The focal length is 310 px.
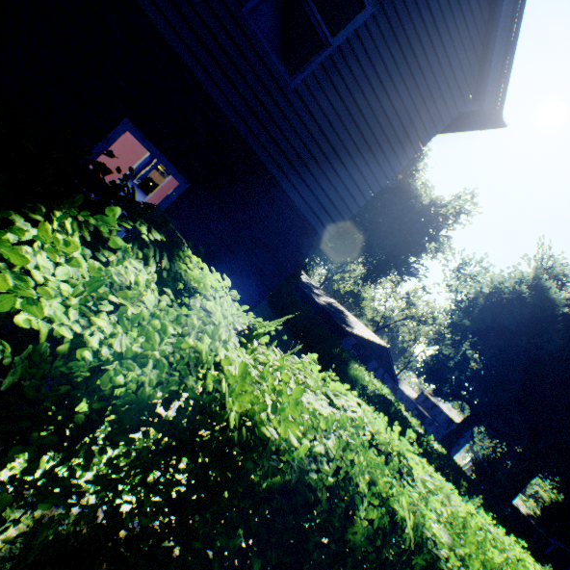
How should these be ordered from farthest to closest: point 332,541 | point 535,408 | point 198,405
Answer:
1. point 535,408
2. point 332,541
3. point 198,405

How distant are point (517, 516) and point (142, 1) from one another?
249 ft

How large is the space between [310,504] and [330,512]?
132 mm

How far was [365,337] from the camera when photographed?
3356 centimetres

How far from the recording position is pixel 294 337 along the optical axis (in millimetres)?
24093

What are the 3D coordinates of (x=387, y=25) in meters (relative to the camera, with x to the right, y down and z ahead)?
(1.46, -3.69, 4.27)

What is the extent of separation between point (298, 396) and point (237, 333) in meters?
0.97

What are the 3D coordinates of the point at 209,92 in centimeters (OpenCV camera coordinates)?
(-97, -246, 388)

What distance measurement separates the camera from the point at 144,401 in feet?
4.10

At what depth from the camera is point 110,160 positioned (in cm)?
1209

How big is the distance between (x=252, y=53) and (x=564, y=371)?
30.4 m

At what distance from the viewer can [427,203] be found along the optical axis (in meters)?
34.6

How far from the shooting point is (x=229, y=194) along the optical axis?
4.41 m

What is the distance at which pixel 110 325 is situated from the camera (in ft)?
3.97

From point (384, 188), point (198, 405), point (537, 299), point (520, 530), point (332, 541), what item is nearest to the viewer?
point (198, 405)

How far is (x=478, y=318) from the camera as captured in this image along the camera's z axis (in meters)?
25.7

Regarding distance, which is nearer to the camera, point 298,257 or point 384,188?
point 298,257

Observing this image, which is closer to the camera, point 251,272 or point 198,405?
point 198,405

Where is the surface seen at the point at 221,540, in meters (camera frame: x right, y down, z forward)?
(-0.30, 1.23, 1.52)

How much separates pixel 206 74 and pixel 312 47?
8.53 meters

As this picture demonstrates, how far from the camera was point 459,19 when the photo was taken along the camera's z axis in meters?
4.57

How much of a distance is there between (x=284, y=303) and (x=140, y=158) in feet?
58.2

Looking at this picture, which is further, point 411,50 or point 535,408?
point 535,408
